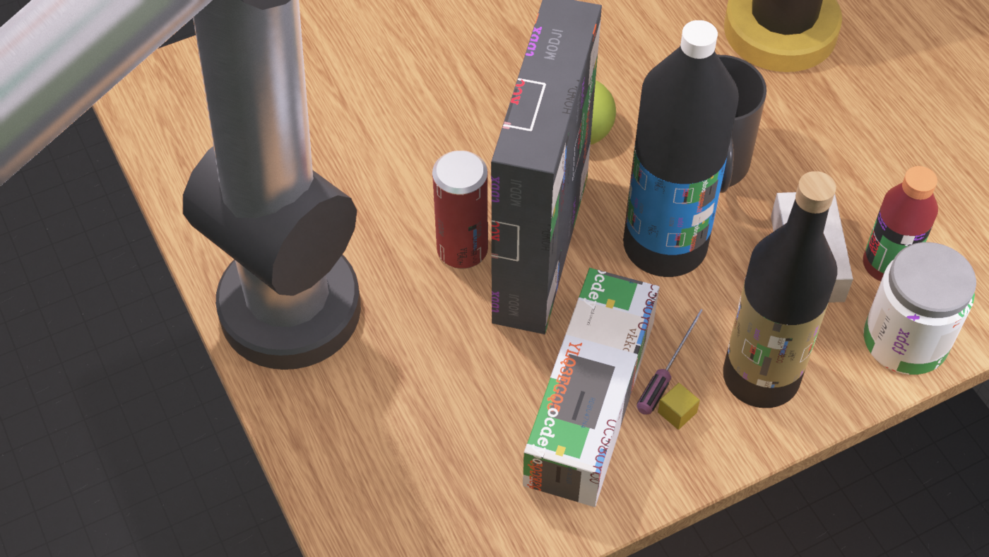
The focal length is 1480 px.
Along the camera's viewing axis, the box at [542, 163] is 1.26 m out.
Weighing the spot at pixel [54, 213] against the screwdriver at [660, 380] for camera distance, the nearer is the screwdriver at [660, 380].
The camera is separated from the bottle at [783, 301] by 1.28 m.
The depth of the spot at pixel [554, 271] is 1.43 m.
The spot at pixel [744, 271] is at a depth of 1.52 m.
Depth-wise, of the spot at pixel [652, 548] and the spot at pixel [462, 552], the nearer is the spot at pixel [462, 552].
